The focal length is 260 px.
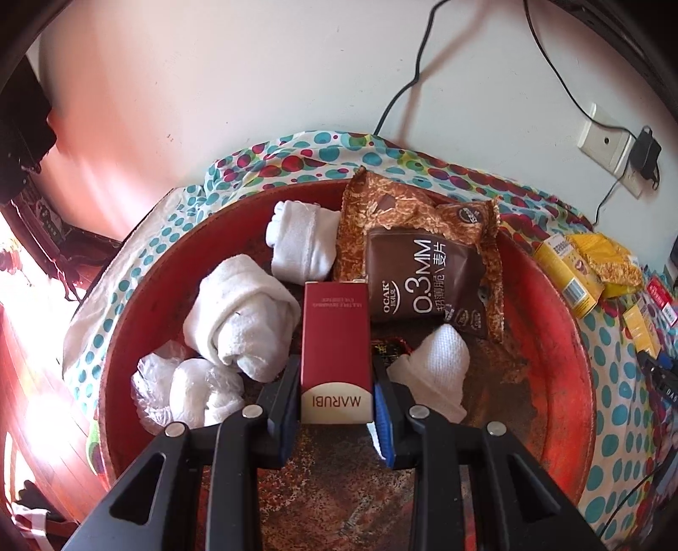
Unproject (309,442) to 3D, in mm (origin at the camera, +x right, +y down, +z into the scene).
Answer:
(-14, 85, 130)

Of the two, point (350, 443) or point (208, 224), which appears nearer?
point (350, 443)

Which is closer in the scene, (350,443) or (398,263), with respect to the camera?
(350,443)

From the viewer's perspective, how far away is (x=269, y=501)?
0.107 meters

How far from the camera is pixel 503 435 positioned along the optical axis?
0.185ft

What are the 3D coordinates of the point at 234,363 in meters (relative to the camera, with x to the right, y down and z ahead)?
(-0.049, 0.035, 0.119)

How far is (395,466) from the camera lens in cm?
6.3

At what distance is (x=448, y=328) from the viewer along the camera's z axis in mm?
118

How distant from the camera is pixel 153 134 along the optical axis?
40.7 centimetres

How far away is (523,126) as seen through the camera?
9.01 inches

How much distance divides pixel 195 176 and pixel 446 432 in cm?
62.9

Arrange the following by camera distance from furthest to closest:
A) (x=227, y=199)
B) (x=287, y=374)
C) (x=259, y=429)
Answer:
1. (x=227, y=199)
2. (x=287, y=374)
3. (x=259, y=429)

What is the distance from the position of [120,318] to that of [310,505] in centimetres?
16.0

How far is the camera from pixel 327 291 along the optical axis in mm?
112

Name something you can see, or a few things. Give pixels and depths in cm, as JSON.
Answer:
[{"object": "dark red box marked MARUBI", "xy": [334, 343], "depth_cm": 10.2}, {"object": "round red tray", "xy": [546, 296], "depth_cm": 15.8}]

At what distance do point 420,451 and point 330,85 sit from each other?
405mm

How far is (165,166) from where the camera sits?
0.484m

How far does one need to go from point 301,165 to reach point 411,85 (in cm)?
18.8
